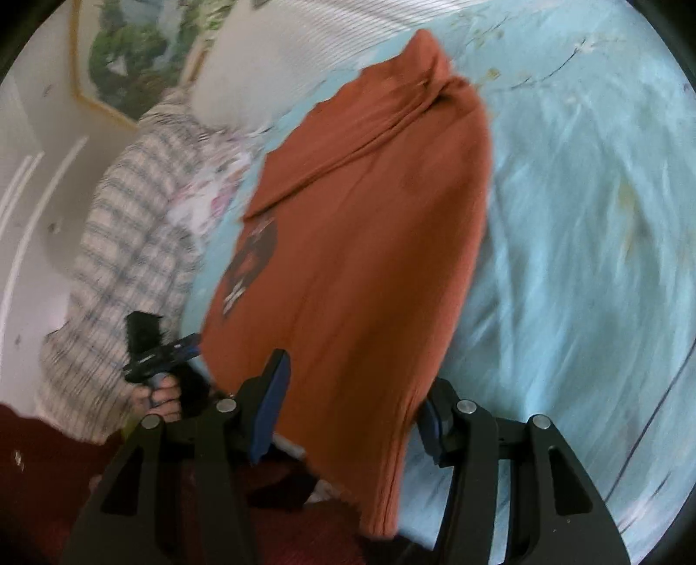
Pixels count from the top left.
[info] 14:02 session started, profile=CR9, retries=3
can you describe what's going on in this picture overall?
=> a rusty orange garment is laid out folded on a light blue bed sheet, with black gripper jaws near its lower end. on the left a hand is holding another black device, next to some plaid fabric. there's a framed picture on the wall in the background.
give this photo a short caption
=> folding laundry with handheld grippers
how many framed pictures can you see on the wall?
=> just one
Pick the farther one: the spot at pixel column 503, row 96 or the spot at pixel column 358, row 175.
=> The spot at pixel column 358, row 175
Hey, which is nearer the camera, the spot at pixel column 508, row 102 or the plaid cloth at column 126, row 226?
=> The spot at pixel column 508, row 102
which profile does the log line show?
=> CR9
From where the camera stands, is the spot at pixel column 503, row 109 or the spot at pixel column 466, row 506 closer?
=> The spot at pixel column 466, row 506
